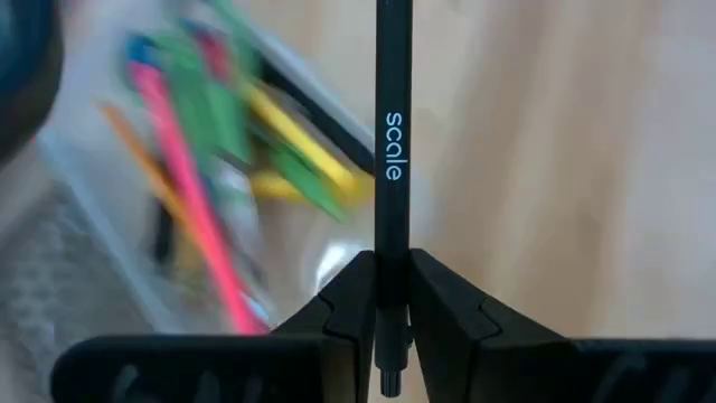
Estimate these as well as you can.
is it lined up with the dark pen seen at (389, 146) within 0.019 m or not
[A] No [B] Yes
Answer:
[A] No
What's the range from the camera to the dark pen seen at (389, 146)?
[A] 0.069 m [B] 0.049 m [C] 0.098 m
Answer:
[C] 0.098 m
